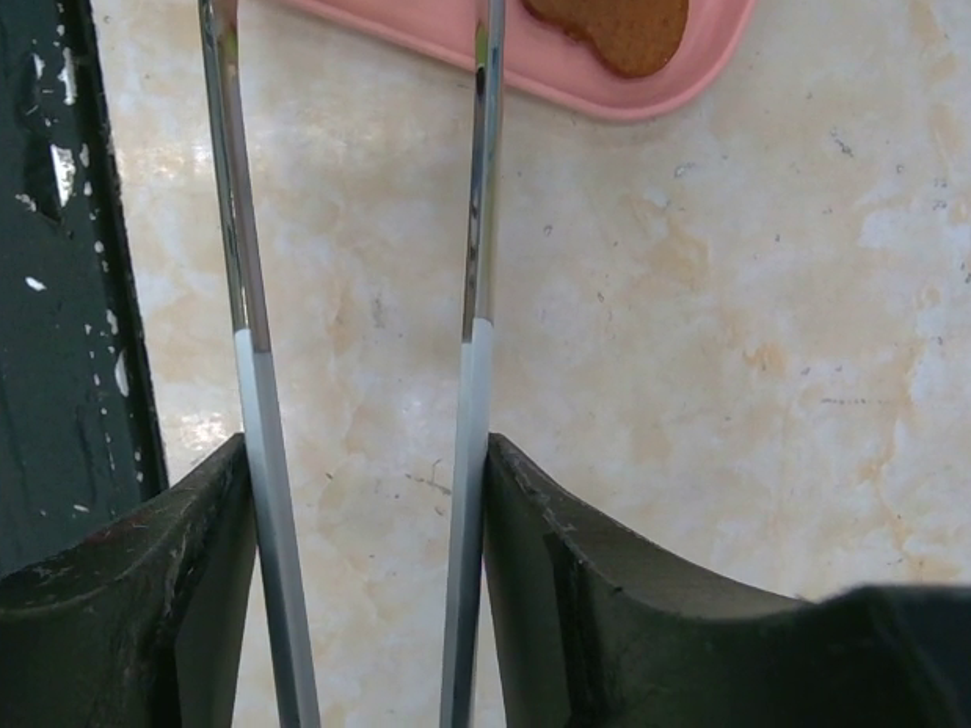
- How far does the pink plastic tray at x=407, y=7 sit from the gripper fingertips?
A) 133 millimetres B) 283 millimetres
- A)
